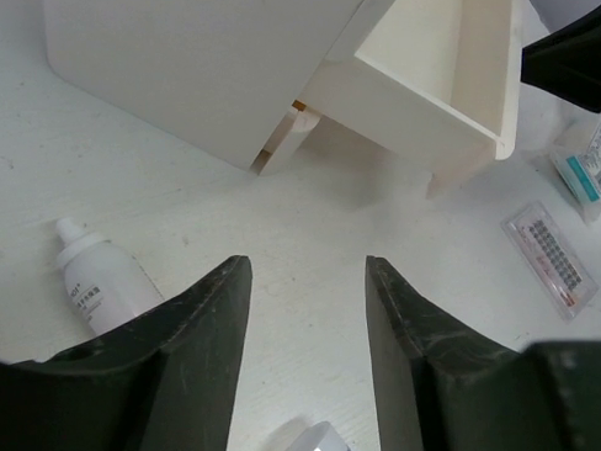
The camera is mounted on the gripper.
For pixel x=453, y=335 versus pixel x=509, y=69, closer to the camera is pixel x=453, y=335.
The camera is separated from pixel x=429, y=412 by 58 millimetres.
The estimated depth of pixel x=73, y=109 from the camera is 370 millimetres.
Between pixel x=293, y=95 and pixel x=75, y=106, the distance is 177 millimetres.
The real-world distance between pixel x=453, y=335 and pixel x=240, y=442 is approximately 288 millimetres.
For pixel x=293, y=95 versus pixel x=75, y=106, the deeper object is pixel x=75, y=106.
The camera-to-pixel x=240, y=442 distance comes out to 333 millimetres.
